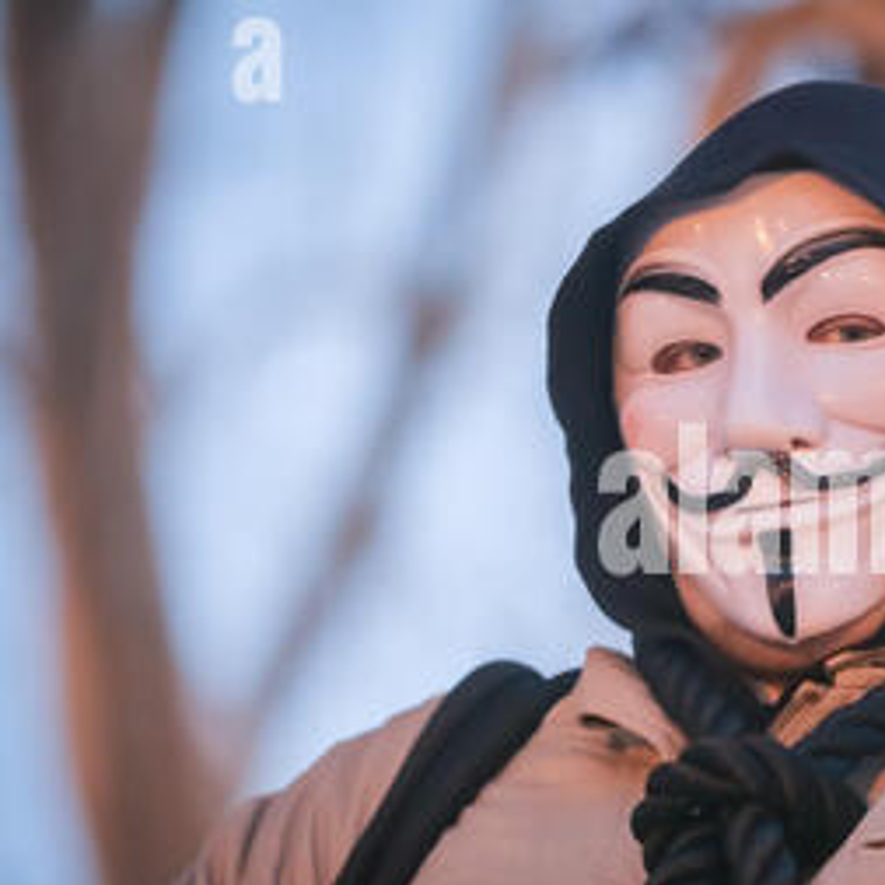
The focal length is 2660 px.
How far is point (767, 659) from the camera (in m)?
1.17
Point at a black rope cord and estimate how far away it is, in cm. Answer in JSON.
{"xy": [764, 827], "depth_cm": 103.1}
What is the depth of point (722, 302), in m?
1.19
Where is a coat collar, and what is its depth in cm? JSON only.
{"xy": [809, 701], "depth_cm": 115.5}
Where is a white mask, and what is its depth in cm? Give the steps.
Pixel: (778, 404)
Opposite edges: (767, 176), (788, 648)
Size in pixels = √((788 - 767)² + (648 - 176)²) = 472 px
True size ≈ 20.8 cm
Distance from the camera = focal length · true size / size in pixels = 2660 · 20.8 / 472 = 117.2 cm
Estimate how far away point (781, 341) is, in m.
1.17
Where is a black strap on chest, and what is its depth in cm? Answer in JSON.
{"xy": [418, 820], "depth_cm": 114.0}
